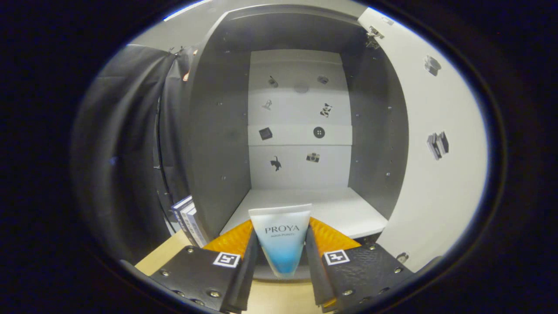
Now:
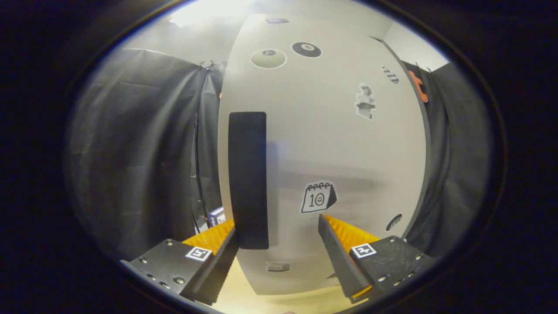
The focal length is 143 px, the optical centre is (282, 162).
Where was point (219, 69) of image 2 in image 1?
[187, 54]
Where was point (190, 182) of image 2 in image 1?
[154, 173]
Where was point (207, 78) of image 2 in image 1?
[174, 63]
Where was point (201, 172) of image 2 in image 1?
[164, 161]
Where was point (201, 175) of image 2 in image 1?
[165, 165]
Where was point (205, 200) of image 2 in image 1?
[171, 192]
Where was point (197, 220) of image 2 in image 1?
[168, 215]
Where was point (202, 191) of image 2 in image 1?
[167, 182]
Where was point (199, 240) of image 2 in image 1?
on the gripper
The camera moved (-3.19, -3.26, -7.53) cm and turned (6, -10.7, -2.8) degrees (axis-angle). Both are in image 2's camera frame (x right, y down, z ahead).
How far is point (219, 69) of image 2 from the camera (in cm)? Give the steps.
Match in image 1: (187, 54)
Lens distortion: too large to triangulate
Estimated depth ~ 65.3 cm
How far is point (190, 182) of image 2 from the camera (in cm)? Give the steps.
Match in image 1: (154, 173)
Lens distortion: too large to triangulate
Estimated depth ~ 69.7 cm
